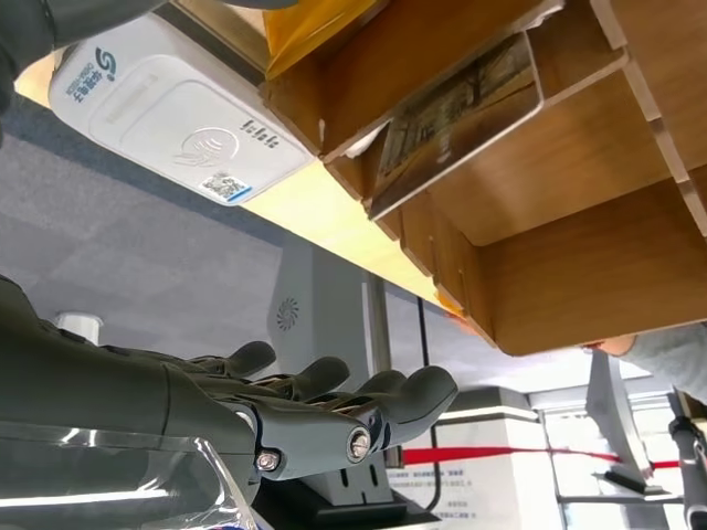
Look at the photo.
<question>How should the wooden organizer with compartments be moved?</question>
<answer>Support it from underneath and keep it level so nothing inside slides out.</answer>
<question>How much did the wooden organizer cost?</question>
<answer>Can't tell from the photo</answer>
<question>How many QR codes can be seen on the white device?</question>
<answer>Just one</answer>
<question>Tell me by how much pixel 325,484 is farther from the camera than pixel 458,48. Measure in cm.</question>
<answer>91.6 centimetres.</answer>
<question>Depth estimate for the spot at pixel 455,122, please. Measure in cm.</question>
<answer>13.1 centimetres.</answer>
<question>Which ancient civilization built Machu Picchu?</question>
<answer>The Inca</answer>
